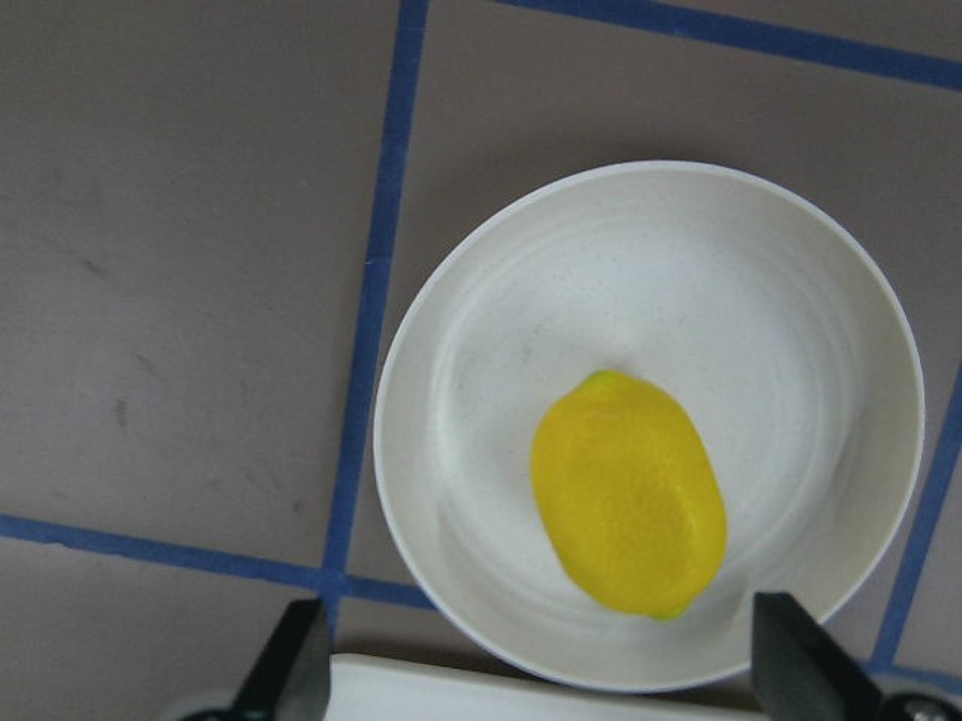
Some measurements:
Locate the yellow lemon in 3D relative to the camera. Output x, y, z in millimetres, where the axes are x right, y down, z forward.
(44, 38, 220)
